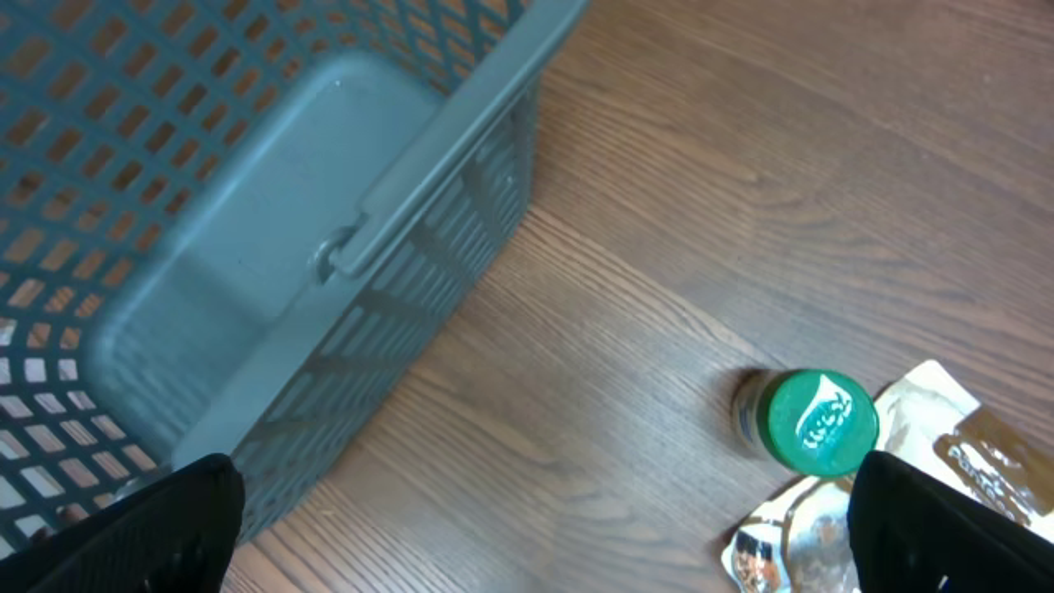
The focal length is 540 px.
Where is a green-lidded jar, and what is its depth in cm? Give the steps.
Position in the image: (802, 410)
Edge pixels: (806, 369), (806, 473)
Apparent span = 473 - 369 = 104 px
Actual span ≈ 6.2 cm
Distance from the camera = focal length × actual span / apparent span = 540 × 6.2 / 104 = 32.2 cm
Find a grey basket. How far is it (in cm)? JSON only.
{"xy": [265, 157], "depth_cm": 44.4}
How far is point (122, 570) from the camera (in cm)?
6.9
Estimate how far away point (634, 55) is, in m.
0.467
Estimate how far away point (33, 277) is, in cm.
35.1
